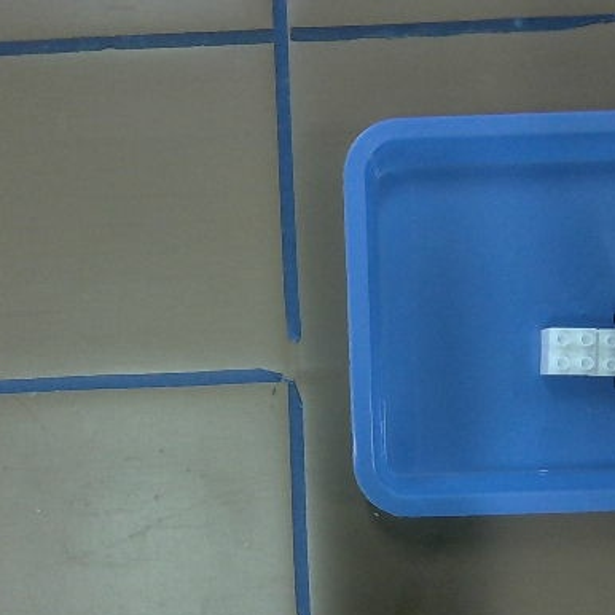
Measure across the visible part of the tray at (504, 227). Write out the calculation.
True size: about 26.5 cm
Edges: (566, 113), (579, 511)
Size in the image = sqrt((579 - 566)^2 + (511 - 113)^2) = 398 px
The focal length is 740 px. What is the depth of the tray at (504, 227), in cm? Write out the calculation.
Depth = focal length * true size / size in the image = 740 * 26.5 / 398 = 49.3 cm
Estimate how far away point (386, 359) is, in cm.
52.2
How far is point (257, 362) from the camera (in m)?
0.53
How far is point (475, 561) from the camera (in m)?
0.52
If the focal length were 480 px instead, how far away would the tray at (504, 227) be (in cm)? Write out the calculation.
Depth = focal length * true size / size in the image = 480 * 26.5 / 398 = 32.0 cm
